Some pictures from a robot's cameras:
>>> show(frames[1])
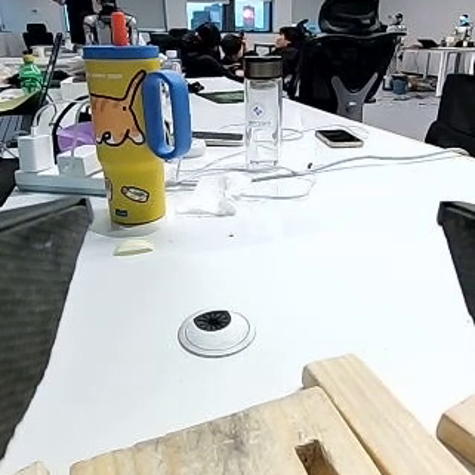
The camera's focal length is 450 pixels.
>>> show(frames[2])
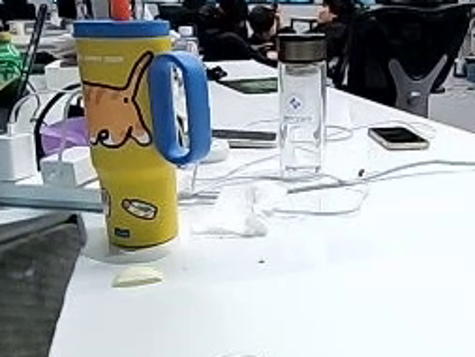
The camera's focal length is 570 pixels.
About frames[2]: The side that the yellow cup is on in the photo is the left.
